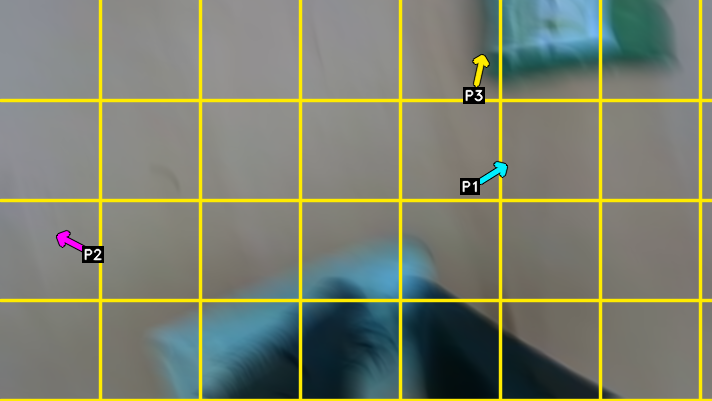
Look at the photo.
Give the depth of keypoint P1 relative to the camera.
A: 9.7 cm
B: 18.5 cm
A
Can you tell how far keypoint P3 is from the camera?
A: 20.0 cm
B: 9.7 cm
B
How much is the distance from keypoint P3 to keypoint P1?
2.1 cm.
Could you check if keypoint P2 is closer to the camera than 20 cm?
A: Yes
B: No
A
